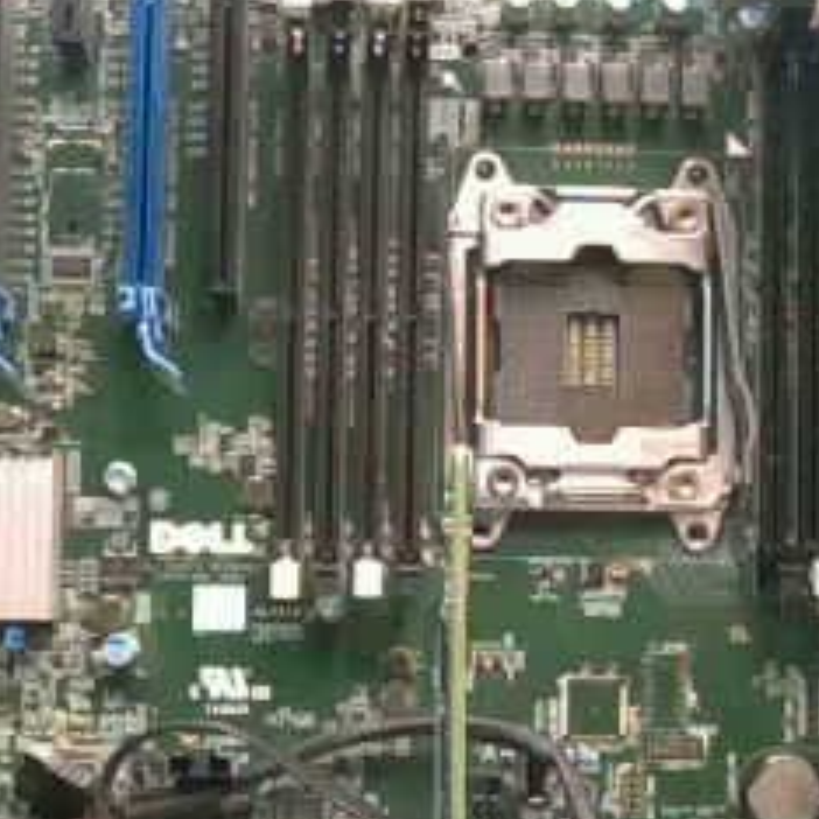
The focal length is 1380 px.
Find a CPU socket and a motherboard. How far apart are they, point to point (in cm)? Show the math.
CPU socket: at (593, 306), depth ≈ 36.8 cm
Motherboard: at (215, 173), depth ≈ 37.4 cm
Difference in the image plane ≈ 10.8 cm
Depth difference = 37.4 - 36.8 = 0.6 cm
Total distance = √(difference in the image plane² + depth difference²) = √(10.8² + 0.6²) = 10.8 cm
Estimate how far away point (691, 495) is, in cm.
36.9
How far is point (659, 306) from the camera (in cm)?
36.9
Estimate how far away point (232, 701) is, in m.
0.37
